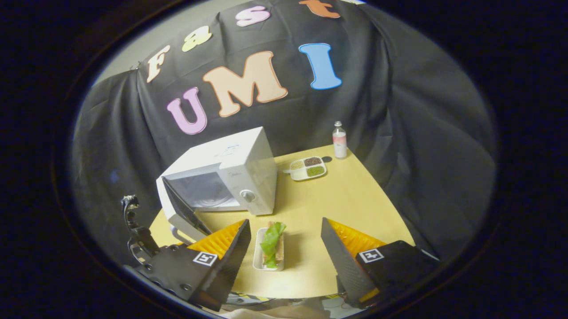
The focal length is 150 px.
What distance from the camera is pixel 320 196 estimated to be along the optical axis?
484 millimetres

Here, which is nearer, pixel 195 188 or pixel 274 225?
pixel 274 225

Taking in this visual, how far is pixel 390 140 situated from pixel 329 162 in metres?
0.475

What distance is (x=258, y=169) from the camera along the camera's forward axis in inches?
16.84

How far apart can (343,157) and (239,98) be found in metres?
0.601

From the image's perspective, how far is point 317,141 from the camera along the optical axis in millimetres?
761

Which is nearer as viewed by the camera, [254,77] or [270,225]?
[270,225]

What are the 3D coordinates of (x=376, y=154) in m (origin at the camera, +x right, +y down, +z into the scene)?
(0.598, -0.068, 0.774)

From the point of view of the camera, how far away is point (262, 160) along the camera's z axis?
486 millimetres

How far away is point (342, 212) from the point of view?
1.306 feet

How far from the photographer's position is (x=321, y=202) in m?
0.460

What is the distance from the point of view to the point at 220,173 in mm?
364

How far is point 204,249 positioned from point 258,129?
0.538 metres

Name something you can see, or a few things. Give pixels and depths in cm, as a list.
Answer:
- small bottle [339,141]: 57.9 cm
- small white tray [258,252]: 32.6 cm
- microwave [230,175]: 36.7 cm
- desk [350,199]: 42.8 cm

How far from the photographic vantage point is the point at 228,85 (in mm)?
562

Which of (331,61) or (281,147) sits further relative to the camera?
(281,147)

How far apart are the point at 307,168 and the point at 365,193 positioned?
28.7cm

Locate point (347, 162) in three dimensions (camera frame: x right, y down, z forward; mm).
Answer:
(288, -9, 601)
